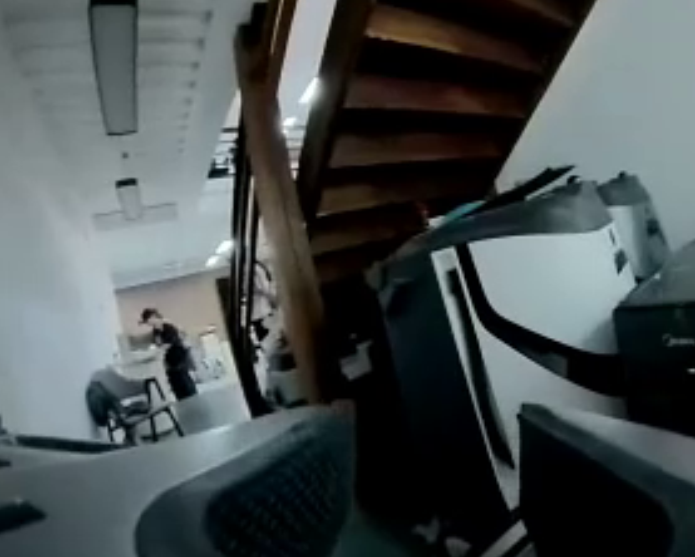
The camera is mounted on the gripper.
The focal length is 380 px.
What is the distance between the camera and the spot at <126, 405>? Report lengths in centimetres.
284.6
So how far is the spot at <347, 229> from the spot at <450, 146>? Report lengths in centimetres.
69.9
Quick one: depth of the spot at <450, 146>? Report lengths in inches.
71.7
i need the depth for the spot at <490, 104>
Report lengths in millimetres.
1685
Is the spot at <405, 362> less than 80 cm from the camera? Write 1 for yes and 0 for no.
0
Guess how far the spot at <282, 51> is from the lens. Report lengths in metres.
1.441
